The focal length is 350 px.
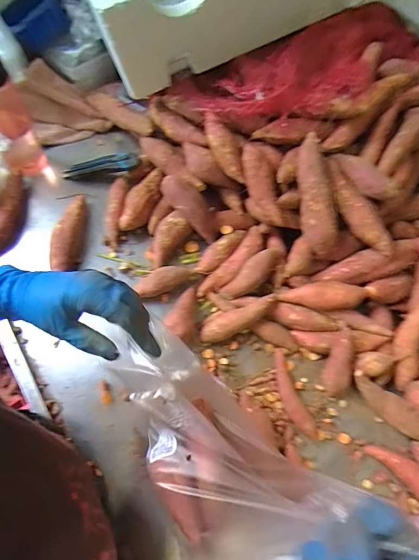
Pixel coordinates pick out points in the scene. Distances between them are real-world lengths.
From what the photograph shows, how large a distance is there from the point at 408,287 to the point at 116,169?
1.840 ft

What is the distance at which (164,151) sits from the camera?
63.2 centimetres

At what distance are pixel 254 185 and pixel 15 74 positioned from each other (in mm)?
507

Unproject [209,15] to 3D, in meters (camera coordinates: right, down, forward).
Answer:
(0.000, -0.415, 0.549)

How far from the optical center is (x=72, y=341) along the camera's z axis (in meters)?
0.320

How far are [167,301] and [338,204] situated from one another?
1.036ft

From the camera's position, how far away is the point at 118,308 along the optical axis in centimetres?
32.3

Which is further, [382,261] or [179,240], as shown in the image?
[179,240]

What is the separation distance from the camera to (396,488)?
1.616ft

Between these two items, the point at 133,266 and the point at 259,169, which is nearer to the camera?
the point at 259,169

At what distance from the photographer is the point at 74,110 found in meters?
0.704

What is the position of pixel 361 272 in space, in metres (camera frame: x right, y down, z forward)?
(0.241, -0.012, 0.554)

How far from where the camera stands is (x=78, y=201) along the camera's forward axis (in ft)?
2.115

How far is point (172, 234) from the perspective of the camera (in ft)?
2.001

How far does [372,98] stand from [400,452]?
0.540 m

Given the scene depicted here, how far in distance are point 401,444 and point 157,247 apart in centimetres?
49.4

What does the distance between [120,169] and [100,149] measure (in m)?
0.092

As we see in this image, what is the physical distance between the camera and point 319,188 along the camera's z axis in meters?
0.532

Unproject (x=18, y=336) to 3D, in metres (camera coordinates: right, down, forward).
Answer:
(-0.298, 0.088, 0.545)

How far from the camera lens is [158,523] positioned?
1.506 feet
